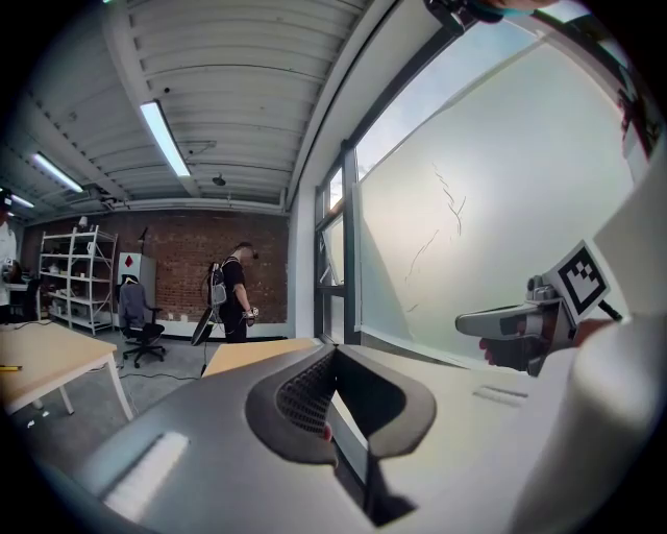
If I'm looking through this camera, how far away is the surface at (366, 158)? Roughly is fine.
1.2 m.
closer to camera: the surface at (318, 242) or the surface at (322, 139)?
The surface at (322, 139).
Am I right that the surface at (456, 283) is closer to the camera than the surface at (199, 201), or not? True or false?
True.
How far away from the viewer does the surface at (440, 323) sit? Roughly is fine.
0.6 m.
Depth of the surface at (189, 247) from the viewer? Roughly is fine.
2.4 m.
